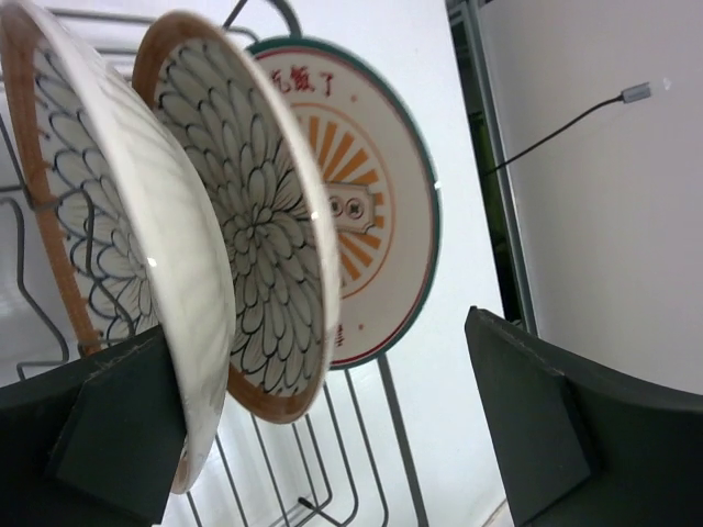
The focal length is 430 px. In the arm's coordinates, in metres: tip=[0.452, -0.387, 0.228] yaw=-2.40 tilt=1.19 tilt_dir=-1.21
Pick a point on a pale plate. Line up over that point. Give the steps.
Pale plate: pixel (137, 167)
Going straight down, the gripper lands at: (146, 328)
Offset right in the picture: about -0.069 m
Offset up in the picture: about 0.033 m
Picture right, in the arm's axes = (cos(yaw), sin(yaw)) = (cos(-2.40), sin(-2.40)) = (-0.737, -0.675)
Picture up, in the arm's axes = (-sin(yaw), cos(yaw)) = (0.675, -0.737)
Move = offset right * picture right + offset up * picture up = -0.069 * (-0.737, -0.675) + 0.033 * (0.675, -0.737) = (0.073, 0.022) m
Goal = tip + move = (0.452, -0.387) + (0.073, 0.022) = (0.525, -0.365) m
Distance to move = sqrt(0.073^2 + 0.022^2) = 0.076 m
Lined up already (within 0.02 m)? 0.076 >= 0.02, so no
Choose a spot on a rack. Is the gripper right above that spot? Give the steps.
Rack: pixel (321, 493)
Going straight down, the gripper lands at: (146, 328)
Offset right in the picture: about 0.162 m
Offset up in the picture: about -0.149 m
Picture right, in the arm's axes = (cos(yaw), sin(yaw)) = (cos(-2.40), sin(-2.40)) = (-0.737, -0.675)
Picture up, in the arm's axes = (-sin(yaw), cos(yaw)) = (0.675, -0.737)
Move = offset right * picture right + offset up * picture up = 0.162 * (-0.737, -0.675) + (-0.149) * (0.675, -0.737) = (-0.220, 0.000) m
Goal = tip + move = (0.452, -0.387) + (-0.220, 0.000) = (0.232, -0.387) m
Distance to move = sqrt((-0.220)^2 + 0.000^2) = 0.220 m
Lined up (within 0.02 m)? 0.220 >= 0.02, so no
